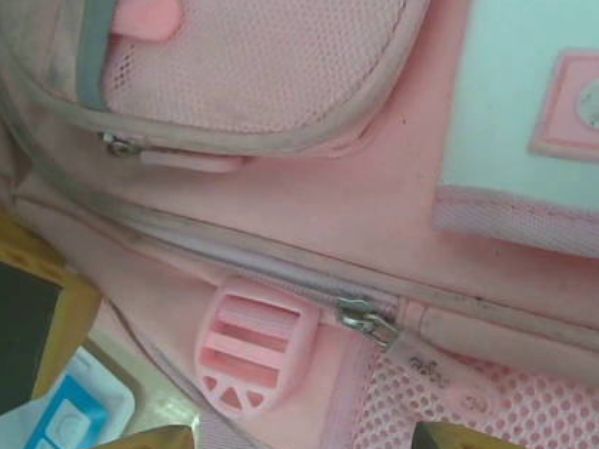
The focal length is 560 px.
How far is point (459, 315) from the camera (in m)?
0.133
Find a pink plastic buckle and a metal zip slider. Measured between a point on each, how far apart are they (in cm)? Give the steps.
Pink plastic buckle: pixel (256, 336), depth ≈ 15.9 cm
Metal zip slider: pixel (456, 382), depth ≈ 13.6 cm
Gap across the image ≈ 5.1 cm
Depth gap = 15.9 - 13.6 = 2.3 cm
Total distance = √(gap across the image² + depth gap²) = √(5.1² + 2.3²) = 5.6 cm
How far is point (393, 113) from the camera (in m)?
0.145
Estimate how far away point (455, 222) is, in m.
0.132
